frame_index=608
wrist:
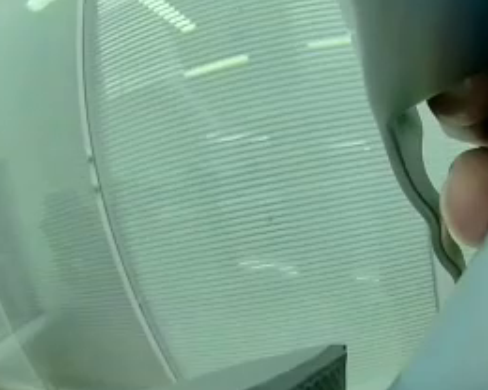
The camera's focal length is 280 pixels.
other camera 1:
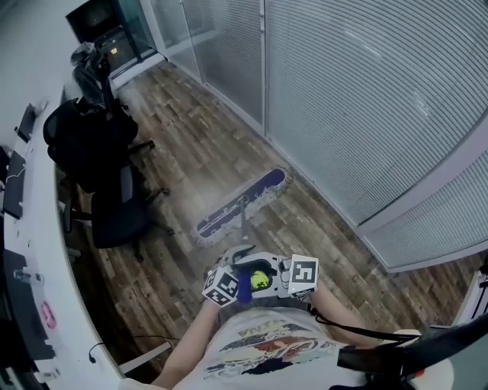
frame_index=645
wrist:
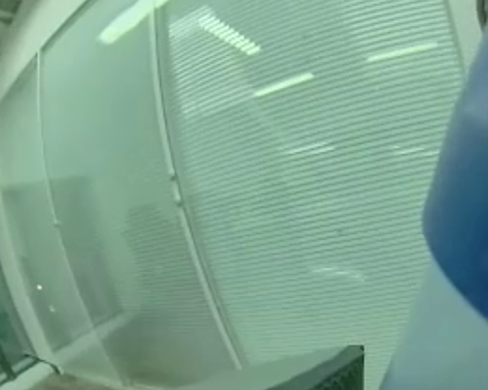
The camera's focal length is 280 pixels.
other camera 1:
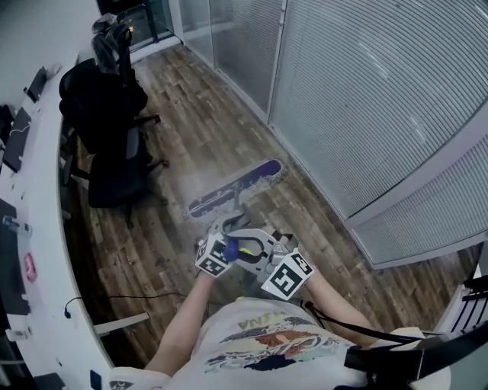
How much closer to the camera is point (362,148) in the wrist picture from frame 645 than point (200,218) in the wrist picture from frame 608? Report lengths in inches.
8.5 inches

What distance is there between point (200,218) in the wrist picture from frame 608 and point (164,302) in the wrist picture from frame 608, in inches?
17.0 inches

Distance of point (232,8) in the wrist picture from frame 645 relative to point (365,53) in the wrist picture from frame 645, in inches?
24.1 inches

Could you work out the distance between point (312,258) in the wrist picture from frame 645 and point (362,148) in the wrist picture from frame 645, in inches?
18.2 inches

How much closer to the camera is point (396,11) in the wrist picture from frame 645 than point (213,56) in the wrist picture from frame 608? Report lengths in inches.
9.1 inches

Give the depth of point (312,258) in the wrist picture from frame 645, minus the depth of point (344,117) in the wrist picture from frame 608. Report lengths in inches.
7.7 inches

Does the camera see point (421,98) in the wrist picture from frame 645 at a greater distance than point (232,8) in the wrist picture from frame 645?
No

